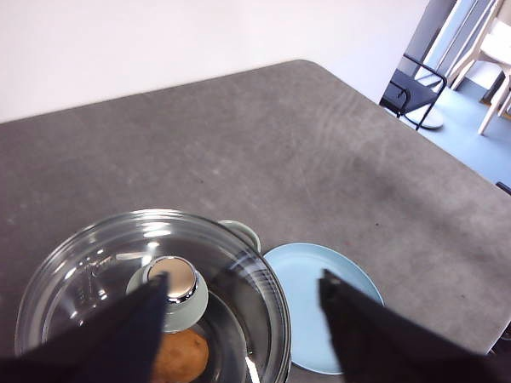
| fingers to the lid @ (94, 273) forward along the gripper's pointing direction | 23.1 cm |
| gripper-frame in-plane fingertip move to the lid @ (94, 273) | Left 15.4 cm, then down 13.3 cm |
